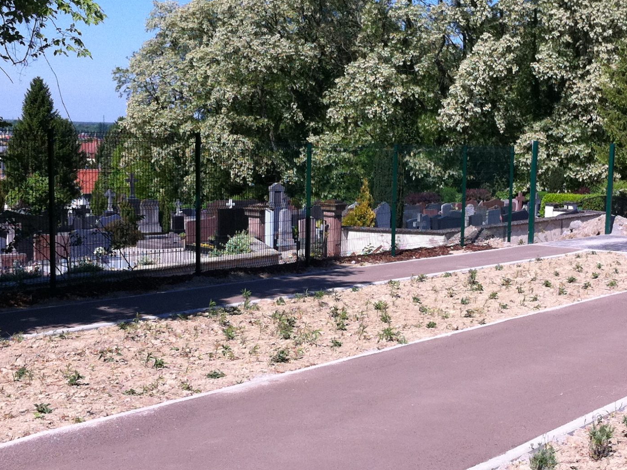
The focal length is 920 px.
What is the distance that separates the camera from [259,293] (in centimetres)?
1481

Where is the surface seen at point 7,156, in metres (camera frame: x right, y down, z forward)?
(-4.93, -1.26, 15.61)

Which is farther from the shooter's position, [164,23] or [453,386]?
[164,23]

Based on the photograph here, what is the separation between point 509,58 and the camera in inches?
1407

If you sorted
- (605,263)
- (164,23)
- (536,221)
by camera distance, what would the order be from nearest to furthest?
(605,263), (536,221), (164,23)

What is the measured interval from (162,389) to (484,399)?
312 centimetres

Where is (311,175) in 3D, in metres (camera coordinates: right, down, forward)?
(-0.02, -1.24, 19.51)

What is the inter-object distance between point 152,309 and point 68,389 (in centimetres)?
433

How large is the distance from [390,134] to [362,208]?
17553mm

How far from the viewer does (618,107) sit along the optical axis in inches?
1246

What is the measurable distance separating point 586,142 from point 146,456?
103 ft

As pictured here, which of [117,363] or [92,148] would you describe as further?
[92,148]

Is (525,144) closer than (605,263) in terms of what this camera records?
No

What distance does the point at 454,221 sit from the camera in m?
22.9

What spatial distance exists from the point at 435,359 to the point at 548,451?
152 inches

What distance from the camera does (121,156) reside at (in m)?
15.3

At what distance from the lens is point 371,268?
1852cm

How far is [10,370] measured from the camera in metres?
9.70

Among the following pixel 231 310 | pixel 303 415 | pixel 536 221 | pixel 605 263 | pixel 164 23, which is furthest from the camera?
pixel 164 23

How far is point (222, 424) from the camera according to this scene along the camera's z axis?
25.8 ft

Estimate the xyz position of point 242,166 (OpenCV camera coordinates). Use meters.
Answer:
(-2.74, -2.70, 36.89)

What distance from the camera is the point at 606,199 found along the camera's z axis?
2784 centimetres

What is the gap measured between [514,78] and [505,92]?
2.42ft
